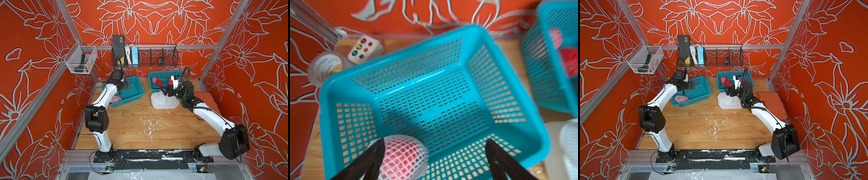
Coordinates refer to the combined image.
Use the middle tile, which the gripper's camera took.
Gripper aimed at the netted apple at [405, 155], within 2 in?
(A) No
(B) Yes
(A)
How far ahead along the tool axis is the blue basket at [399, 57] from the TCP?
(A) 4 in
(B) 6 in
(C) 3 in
(B)
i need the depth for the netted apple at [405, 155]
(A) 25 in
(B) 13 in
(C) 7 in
(C)
